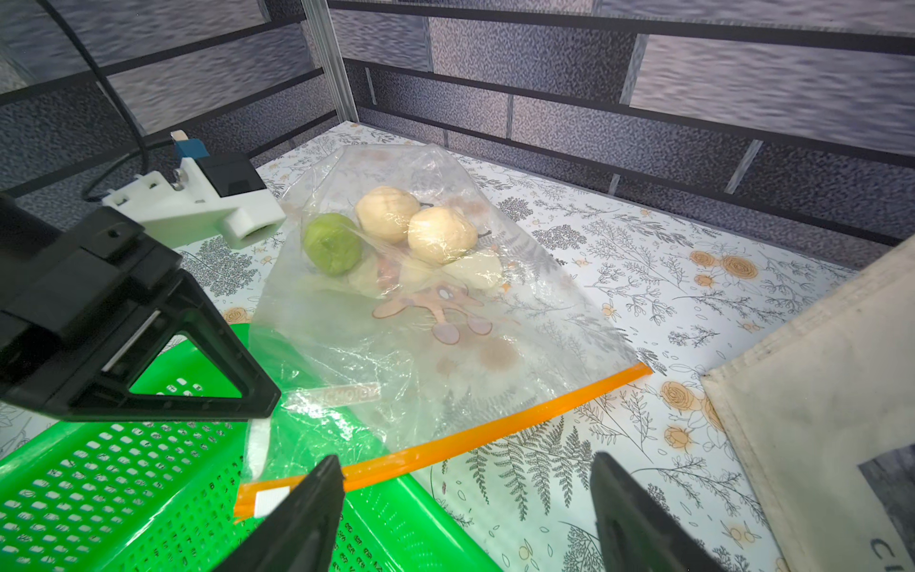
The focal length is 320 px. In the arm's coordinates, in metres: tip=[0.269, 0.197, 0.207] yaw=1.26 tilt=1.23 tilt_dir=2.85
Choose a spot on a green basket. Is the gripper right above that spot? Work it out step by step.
Green basket: pixel (411, 515)
Spot straight below the gripper: (474, 536)
Error right in the picture ≈ -0.036 m
Error up in the picture ≈ 0.010 m
Picture right, in the arm's axes = (cos(yaw), sin(yaw)) = (cos(1.26), sin(1.26)) = (0.306, 0.952)
Picture up, in the arm's axes = (-sin(yaw), cos(yaw)) = (-0.952, 0.306)
Move = error right * picture right + error up * picture up = -0.036 * (0.306, 0.952) + 0.010 * (-0.952, 0.306) = (-0.021, -0.031) m
Target = tip + move = (0.269, 0.197) + (-0.021, -0.031) = (0.248, 0.166) m
Distance to move = sqrt((-0.021)^2 + (-0.031)^2) = 0.037 m
Lined up (within 0.02 m)? 0.037 >= 0.02, so no
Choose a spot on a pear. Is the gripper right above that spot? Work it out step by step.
Pear: pixel (331, 242)
Spot straight below the gripper: (474, 536)
Error right in the picture ≈ -0.166 m
Error up in the picture ≈ 0.272 m
Picture right, in the arm's axes = (cos(yaw), sin(yaw)) = (cos(1.26), sin(1.26)) = (0.306, 0.952)
Picture up, in the arm's axes = (-sin(yaw), cos(yaw)) = (-0.952, 0.306)
Move = error right * picture right + error up * picture up = -0.166 * (0.306, 0.952) + 0.272 * (-0.952, 0.306) = (-0.310, -0.075) m
Target = tip + move = (0.269, 0.197) + (-0.310, -0.075) = (-0.041, 0.122) m
Distance to move = sqrt((-0.310)^2 + (-0.075)^2) = 0.319 m
Lined up (within 0.02 m)? 0.319 >= 0.02, so no
